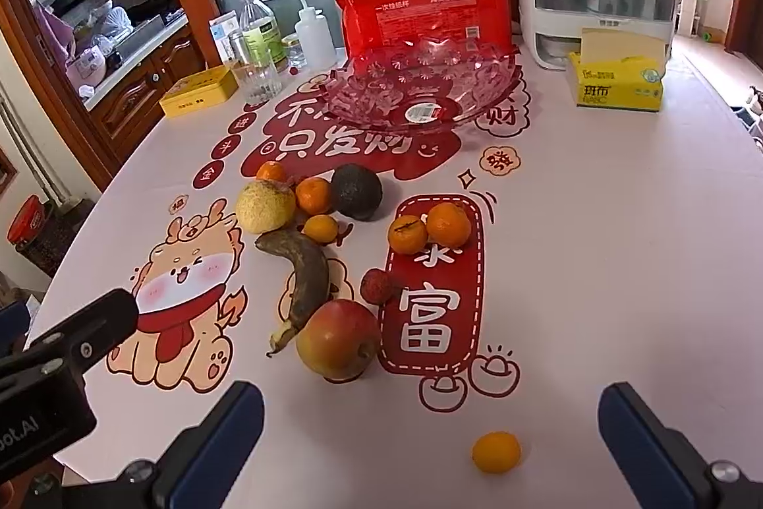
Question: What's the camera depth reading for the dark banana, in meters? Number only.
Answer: 0.369

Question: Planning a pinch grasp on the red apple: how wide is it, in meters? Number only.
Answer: 0.060

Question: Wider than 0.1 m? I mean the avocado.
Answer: no

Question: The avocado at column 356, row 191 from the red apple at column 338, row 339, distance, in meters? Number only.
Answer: 0.169

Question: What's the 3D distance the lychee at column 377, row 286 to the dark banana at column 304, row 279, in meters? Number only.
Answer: 0.073

